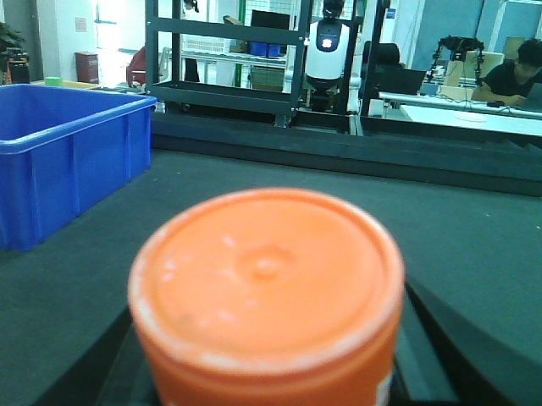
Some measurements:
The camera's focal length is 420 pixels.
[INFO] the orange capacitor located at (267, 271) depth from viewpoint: 3.3 inches
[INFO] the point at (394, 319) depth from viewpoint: 3.0 inches
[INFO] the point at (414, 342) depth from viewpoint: 3.7 inches
